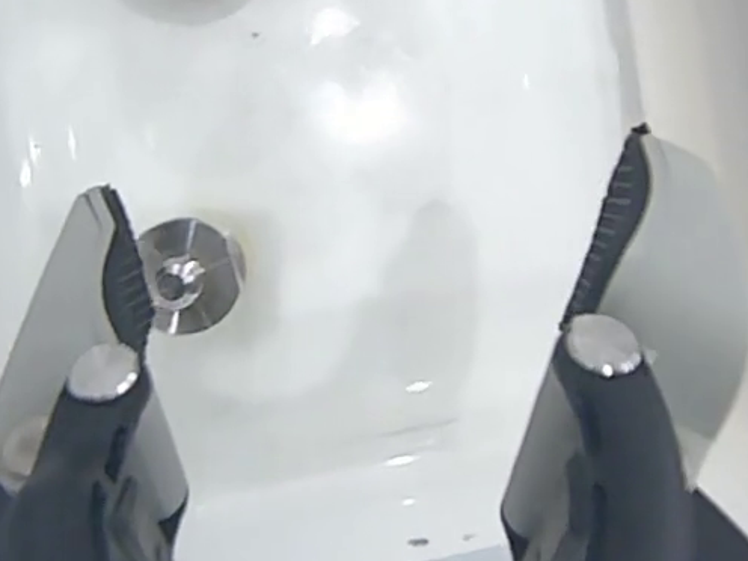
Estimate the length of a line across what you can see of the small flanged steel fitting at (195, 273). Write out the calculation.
Physical span ~ 2.8 cm
Endpoints: (185, 218), (207, 329)
Span in pixels = sqrt((207 - 185)**2 + (329 - 218)**2) = 113 px
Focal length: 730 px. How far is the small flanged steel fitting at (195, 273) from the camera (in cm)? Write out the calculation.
Depth = focal length * physical span / span in pixels = 730 * 2.8 / 113 = 18.1 cm
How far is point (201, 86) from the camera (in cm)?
19.7
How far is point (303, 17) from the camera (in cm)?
20.0
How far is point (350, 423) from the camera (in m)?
0.20
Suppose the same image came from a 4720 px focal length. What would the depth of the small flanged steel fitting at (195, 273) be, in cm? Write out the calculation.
Depth = focal length * physical span / span in pixels = 4720 * 2.8 / 113 = 117.0 cm
